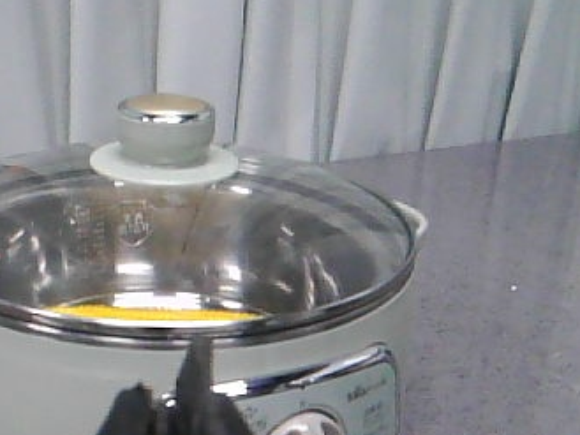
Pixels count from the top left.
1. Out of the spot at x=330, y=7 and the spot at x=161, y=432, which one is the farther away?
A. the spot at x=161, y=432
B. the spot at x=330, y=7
B.
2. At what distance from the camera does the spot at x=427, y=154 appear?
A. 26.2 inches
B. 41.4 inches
B.
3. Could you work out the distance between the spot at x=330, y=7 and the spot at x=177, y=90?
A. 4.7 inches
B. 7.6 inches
B.
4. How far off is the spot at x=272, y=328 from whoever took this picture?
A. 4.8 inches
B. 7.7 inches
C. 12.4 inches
C.
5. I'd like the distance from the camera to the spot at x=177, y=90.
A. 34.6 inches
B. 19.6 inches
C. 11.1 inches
A.
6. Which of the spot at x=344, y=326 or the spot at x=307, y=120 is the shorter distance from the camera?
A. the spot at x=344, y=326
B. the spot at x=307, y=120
A.
